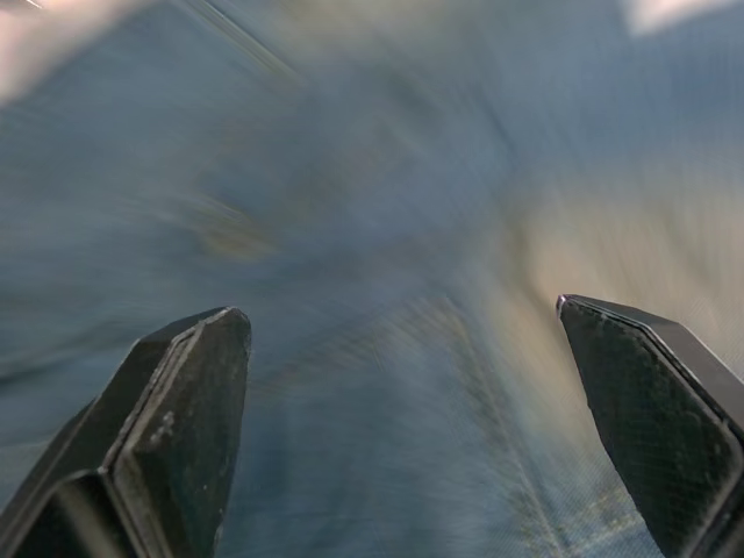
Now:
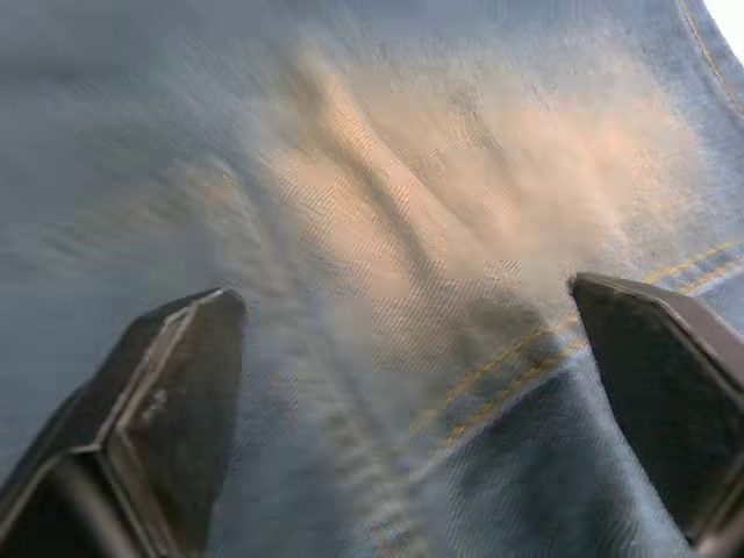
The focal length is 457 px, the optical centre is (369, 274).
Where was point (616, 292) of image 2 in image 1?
on the gripper
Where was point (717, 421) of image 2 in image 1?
on the gripper
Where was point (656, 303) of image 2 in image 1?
on the gripper
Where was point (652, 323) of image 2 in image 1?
on the gripper
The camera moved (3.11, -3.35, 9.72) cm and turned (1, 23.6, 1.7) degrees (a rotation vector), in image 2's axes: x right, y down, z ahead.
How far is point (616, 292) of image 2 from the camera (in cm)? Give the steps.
Match in image 1: it moves with the camera, so can't triangulate
Estimated depth ≈ 8.3 cm
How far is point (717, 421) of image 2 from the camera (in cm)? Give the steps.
Match in image 1: it moves with the camera, so can't triangulate
Estimated depth ≈ 6.0 cm
